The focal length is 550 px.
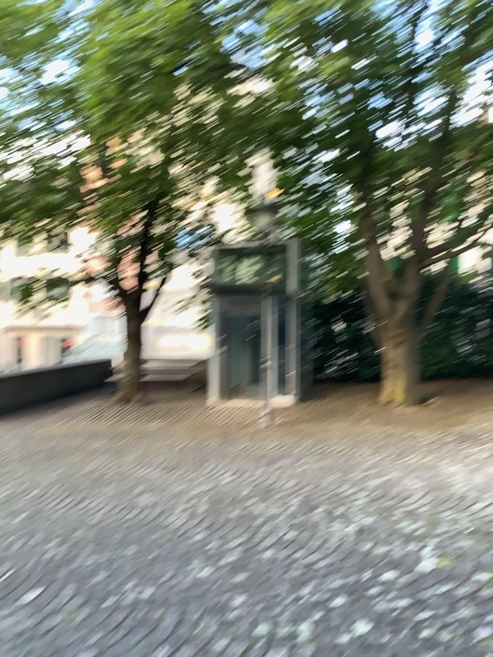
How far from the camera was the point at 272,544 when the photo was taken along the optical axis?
3.58 m

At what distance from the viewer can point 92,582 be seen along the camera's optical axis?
317 cm

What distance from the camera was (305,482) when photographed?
15.2ft

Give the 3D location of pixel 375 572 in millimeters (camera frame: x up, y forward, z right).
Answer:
(-1421, 3084, 733)

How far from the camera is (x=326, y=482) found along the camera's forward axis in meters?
4.58

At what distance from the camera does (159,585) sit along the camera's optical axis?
308 centimetres

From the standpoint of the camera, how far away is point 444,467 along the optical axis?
465cm

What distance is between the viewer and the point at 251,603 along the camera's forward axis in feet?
9.13

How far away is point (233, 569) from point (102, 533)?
46.5 inches

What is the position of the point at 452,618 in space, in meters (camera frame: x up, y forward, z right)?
(-1.36, 2.49, 0.94)

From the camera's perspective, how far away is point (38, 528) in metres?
4.10

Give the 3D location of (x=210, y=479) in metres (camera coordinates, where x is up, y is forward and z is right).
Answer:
(-1.42, 4.86, -0.31)

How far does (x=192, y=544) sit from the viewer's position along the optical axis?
3654 mm

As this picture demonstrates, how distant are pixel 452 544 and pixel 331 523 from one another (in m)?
0.83
